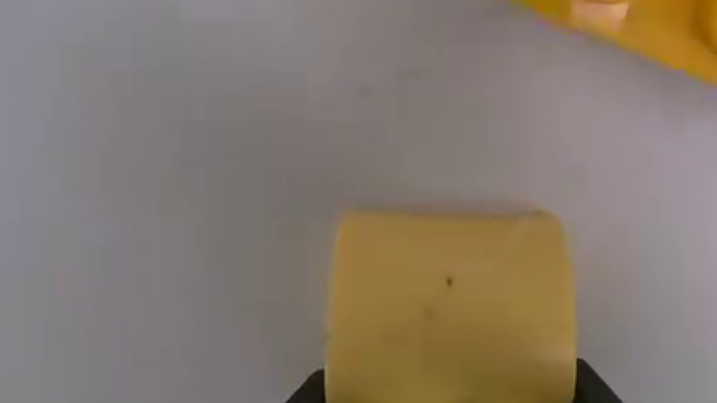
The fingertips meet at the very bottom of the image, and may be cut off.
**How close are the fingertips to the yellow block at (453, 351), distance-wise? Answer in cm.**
About 2.4 centimetres

